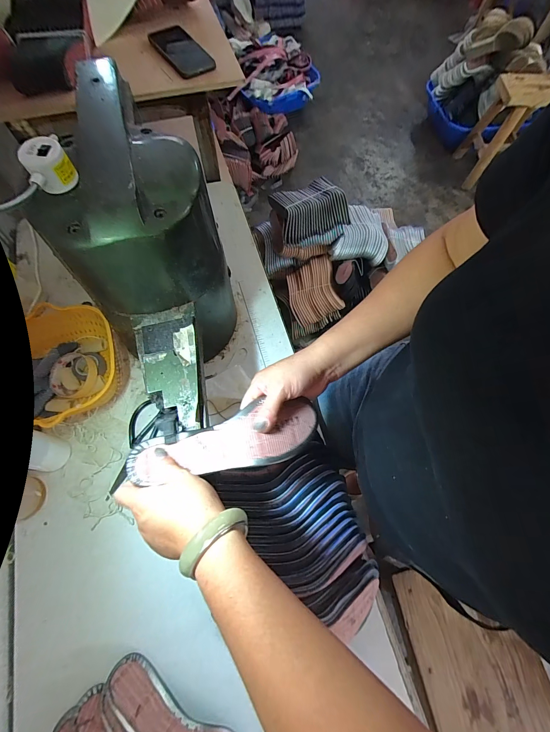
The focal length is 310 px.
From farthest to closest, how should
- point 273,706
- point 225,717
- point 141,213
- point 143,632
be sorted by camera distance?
point 143,632 > point 225,717 > point 141,213 > point 273,706

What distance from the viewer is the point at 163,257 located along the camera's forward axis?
1.188 ft

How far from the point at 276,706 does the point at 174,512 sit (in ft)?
0.50

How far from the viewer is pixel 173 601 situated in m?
0.47

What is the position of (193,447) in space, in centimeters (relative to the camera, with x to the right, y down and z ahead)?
(-9.6, 9.6, 36.0)

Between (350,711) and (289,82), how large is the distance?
8.453 ft

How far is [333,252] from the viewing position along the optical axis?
120.7cm

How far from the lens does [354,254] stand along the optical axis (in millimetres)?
1220

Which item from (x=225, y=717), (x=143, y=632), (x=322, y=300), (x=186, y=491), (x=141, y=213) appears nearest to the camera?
(x=186, y=491)

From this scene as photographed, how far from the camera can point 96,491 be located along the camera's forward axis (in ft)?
1.69

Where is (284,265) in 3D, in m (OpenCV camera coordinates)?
(0.039, -0.423, 1.290)

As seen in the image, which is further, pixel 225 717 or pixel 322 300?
pixel 322 300

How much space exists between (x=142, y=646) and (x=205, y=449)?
0.33 meters

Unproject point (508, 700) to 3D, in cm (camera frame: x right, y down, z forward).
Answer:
(42.9, 61.6, 56.6)

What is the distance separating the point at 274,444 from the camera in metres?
0.36

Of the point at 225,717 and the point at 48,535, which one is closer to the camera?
the point at 225,717

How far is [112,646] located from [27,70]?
38.79 inches

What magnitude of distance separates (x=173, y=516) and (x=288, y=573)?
23.9 cm

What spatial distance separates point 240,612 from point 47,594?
428 millimetres

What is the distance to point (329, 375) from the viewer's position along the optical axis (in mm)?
386

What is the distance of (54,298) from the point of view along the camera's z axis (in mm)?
684

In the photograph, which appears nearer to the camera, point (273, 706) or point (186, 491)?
point (273, 706)

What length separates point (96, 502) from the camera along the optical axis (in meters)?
0.51
